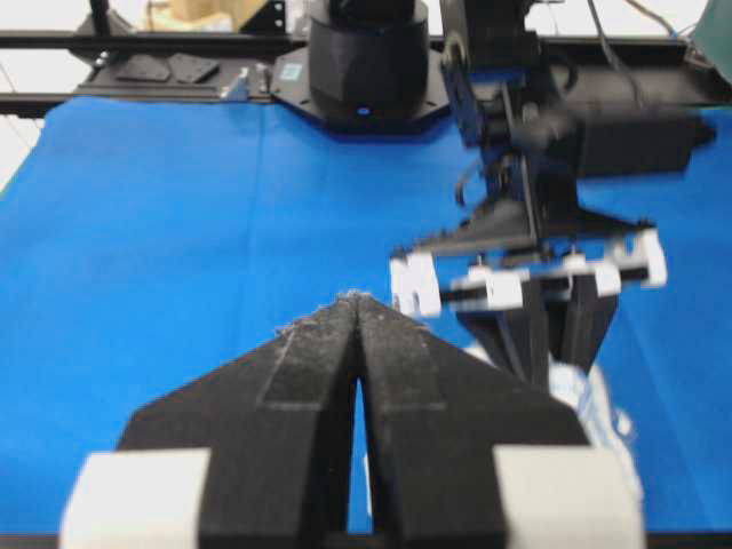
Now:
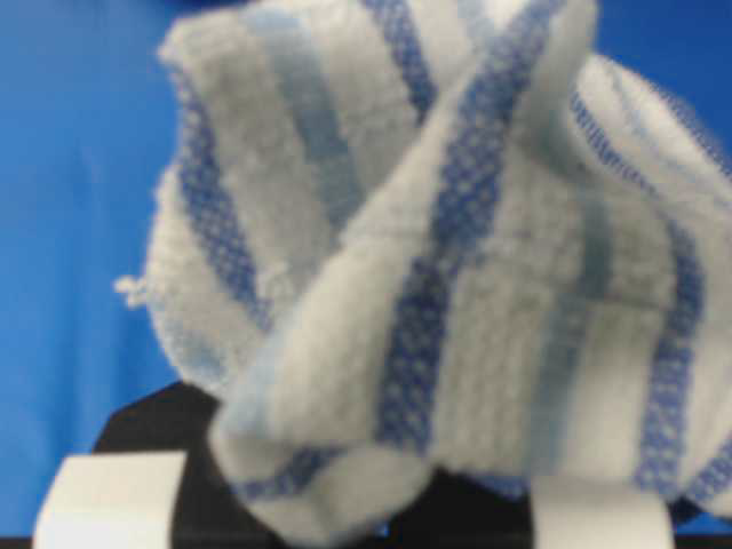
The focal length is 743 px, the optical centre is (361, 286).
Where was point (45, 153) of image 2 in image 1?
[209, 235]
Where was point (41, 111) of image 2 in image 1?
[209, 209]
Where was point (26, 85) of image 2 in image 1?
[199, 192]
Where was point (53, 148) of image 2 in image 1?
[216, 232]
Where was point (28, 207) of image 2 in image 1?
[194, 266]
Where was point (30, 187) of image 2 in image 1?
[197, 254]
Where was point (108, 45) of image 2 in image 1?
[261, 174]
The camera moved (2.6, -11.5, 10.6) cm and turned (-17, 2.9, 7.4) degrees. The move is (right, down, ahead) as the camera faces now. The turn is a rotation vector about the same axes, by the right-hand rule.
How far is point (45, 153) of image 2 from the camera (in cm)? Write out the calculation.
Match in image 1: (209, 235)
Lens distortion: small
Corrected for the turn = (209, 235) rotated by (17, -2.9, -7.4) degrees = (137, 25)
Parallax in y = 25 - 153 = -128 px
Pixels from centre = 25 - 286 = -261 px
Depth = (focal length · move down - pixels from centre · move ahead) / parallax = (743 · (-11.5) - (-261) · 10.6) / (-128) = (-8544.5 - (-2766.6)) / (-128) = -5777.9 / (-128) = 45.1 cm
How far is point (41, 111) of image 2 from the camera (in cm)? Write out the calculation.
Match in image 1: (209, 209)
Lens distortion: small
Corrected for the turn = (209, 209) rotated by (17, -2.9, -7.4) degrees = (131, -4)
Parallax in y = -4 - 111 = -115 px
Pixels from centre = -4 - 286 = -290 px
Depth = (focal length · move down - pixels from centre · move ahead) / parallax = (743 · (-11.5) - (-290) · 10.6) / (-115) = (-8544.5 - (-3074)) / (-115) = -5470.5 / (-115) = 47.6 cm
